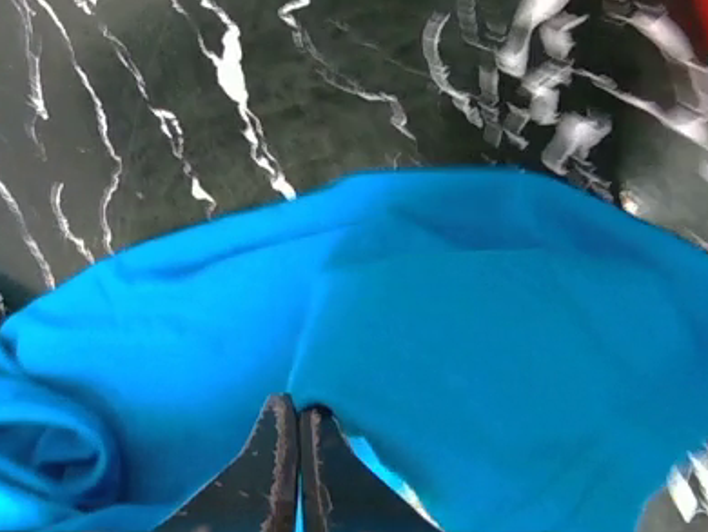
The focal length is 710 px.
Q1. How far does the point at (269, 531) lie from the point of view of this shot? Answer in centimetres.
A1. roughly 7.8 cm

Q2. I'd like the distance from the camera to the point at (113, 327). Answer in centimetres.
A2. roughly 32.2 cm

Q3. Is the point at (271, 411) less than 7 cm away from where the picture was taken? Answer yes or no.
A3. no

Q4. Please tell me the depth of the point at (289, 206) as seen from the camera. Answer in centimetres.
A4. roughly 29.3 cm

